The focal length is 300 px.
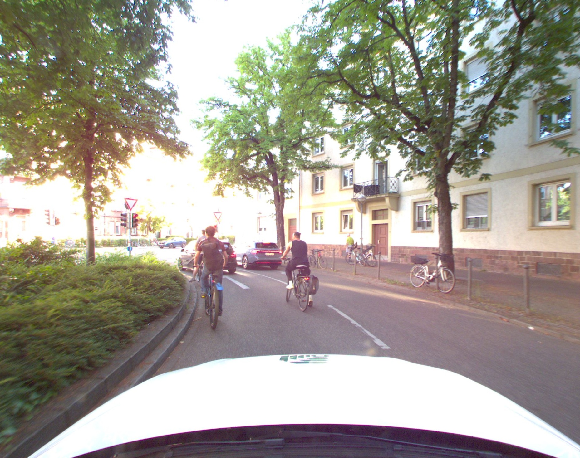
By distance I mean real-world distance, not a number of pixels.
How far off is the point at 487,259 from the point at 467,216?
218 centimetres

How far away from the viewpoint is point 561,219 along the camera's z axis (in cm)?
1001

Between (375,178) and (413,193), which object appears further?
(375,178)

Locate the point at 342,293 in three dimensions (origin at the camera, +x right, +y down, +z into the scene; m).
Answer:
(1.52, 1.83, 8.65)

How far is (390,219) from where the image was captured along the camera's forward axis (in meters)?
17.9

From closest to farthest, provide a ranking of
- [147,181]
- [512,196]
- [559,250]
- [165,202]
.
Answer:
1. [559,250]
2. [512,196]
3. [165,202]
4. [147,181]

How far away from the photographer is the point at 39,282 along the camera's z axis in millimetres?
5760

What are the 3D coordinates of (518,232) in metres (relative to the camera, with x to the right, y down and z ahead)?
(8.74, 0.14, 11.24)

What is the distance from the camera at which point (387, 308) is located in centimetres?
670

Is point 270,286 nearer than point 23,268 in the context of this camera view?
No

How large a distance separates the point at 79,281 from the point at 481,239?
14.0 metres

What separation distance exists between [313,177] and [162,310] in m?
20.2

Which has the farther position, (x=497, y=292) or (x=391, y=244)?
(x=391, y=244)

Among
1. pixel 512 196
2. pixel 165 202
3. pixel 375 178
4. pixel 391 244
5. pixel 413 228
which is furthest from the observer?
pixel 165 202

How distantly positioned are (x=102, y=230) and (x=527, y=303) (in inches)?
2037

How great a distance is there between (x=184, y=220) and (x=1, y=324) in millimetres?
64304

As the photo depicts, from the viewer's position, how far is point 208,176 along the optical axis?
2054 cm

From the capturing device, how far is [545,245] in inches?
406

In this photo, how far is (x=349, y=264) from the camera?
53.9ft

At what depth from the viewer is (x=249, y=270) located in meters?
15.0

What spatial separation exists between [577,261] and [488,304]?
207 inches

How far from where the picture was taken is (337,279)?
11809 mm

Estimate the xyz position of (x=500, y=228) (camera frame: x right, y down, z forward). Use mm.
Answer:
(8526, -4, 11949)
